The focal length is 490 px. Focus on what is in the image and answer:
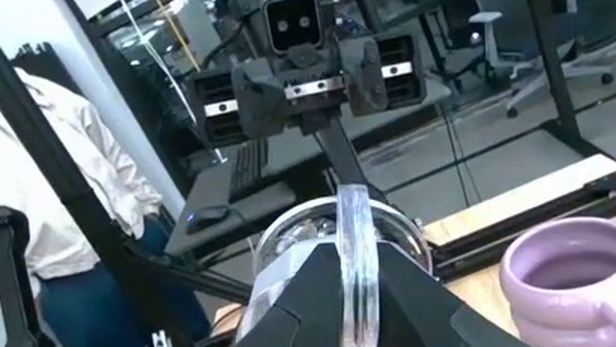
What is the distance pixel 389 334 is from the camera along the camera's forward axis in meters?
0.076

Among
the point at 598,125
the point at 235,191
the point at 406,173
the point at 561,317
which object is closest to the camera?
the point at 561,317

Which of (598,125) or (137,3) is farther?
(137,3)

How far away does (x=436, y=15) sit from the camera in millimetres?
3662

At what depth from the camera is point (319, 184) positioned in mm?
1197

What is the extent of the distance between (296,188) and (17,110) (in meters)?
0.699

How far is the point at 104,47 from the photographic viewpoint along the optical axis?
12.027 ft

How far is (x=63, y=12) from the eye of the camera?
3.532 metres

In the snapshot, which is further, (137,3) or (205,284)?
(137,3)

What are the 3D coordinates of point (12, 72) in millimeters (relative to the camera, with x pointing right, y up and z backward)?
(-384, 131, -634)

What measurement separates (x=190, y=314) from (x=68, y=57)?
331.6 cm

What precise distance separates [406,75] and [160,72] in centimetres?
361.8

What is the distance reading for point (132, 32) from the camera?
3646mm

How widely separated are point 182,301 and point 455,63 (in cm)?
341.7

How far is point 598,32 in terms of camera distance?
11.569 feet

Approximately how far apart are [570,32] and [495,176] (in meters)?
1.351

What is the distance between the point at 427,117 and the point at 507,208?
39.2 cm

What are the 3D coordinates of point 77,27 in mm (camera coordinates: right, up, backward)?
(-1690, 1069, -3585)

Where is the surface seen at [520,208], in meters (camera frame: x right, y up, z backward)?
(0.355, -0.058, -0.809)

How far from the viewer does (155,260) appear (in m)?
0.739

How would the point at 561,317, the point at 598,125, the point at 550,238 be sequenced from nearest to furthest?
the point at 561,317, the point at 550,238, the point at 598,125

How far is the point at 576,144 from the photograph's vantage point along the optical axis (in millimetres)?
2721

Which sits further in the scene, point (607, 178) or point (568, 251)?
point (607, 178)
